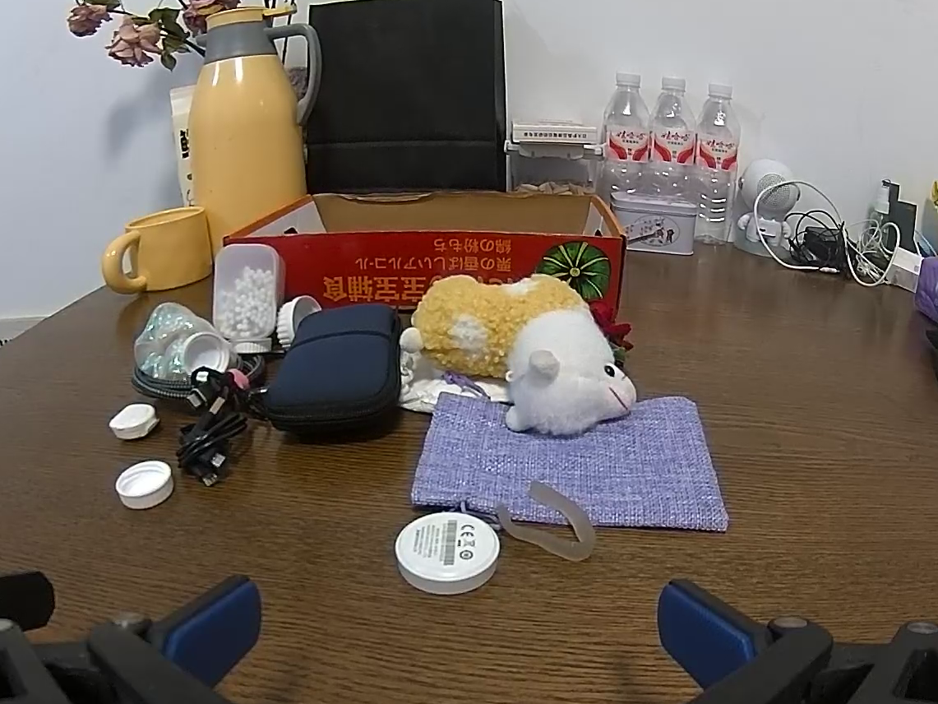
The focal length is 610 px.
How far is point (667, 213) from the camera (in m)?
0.678
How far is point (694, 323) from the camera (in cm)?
48.4
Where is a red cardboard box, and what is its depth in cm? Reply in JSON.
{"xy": [380, 247], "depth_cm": 46.1}
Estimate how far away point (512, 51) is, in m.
0.724
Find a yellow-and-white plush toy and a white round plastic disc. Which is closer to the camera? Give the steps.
Yellow-and-white plush toy: pixel (531, 332), depth ≈ 31.5 cm
White round plastic disc: pixel (444, 551), depth ≈ 23.5 cm
Depths: 23.5 < 31.5
Answer: white round plastic disc
